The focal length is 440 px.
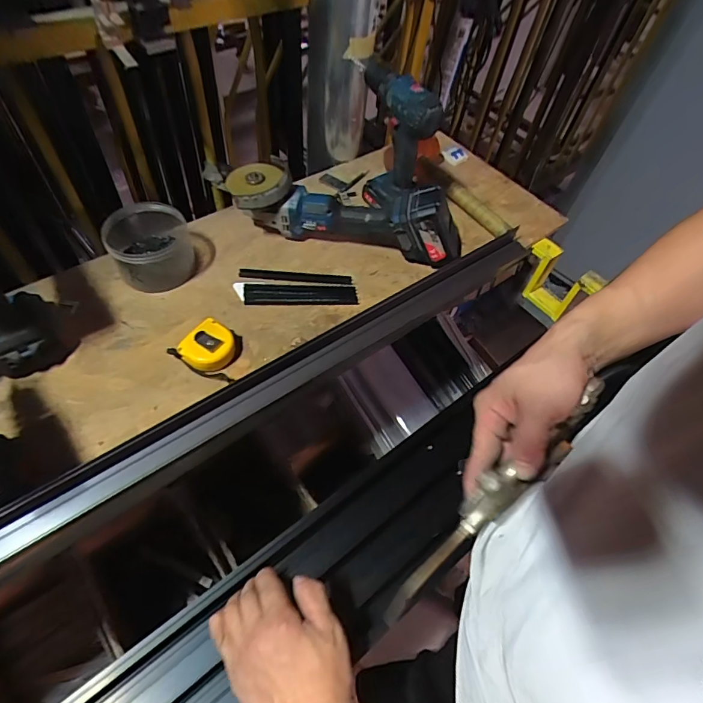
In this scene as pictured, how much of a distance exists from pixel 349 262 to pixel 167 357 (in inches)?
12.62

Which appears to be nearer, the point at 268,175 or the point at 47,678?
the point at 268,175

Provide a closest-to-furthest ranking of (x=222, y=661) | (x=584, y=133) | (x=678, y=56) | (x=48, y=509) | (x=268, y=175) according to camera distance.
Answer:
(x=222, y=661) → (x=48, y=509) → (x=268, y=175) → (x=678, y=56) → (x=584, y=133)

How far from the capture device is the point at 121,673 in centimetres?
39.6

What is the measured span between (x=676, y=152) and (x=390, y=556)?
1.607 metres

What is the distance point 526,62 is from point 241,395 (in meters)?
1.580

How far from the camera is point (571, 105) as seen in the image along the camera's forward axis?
1.955 meters

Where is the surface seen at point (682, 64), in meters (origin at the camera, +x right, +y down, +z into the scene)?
(0.918, -0.796, 1.232)

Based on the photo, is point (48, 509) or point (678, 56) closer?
point (48, 509)

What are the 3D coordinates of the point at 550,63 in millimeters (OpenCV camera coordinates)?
(737, -1067, 1643)

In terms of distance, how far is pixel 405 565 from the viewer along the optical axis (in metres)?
0.473

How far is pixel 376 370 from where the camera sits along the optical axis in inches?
41.00

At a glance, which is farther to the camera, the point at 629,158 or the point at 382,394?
the point at 629,158

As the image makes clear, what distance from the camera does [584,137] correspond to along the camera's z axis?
7.245ft

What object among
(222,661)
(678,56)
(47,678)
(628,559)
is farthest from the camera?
(678,56)

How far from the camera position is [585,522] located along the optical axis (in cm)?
28.3

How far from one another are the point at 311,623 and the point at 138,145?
93.6 centimetres

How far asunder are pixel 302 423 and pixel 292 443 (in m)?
0.056

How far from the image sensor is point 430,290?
708mm

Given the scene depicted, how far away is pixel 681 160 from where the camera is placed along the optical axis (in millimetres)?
1429

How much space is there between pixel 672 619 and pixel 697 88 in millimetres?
1649

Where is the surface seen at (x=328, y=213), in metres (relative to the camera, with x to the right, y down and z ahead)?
(-0.036, -0.222, 0.710)

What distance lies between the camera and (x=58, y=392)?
0.566 m
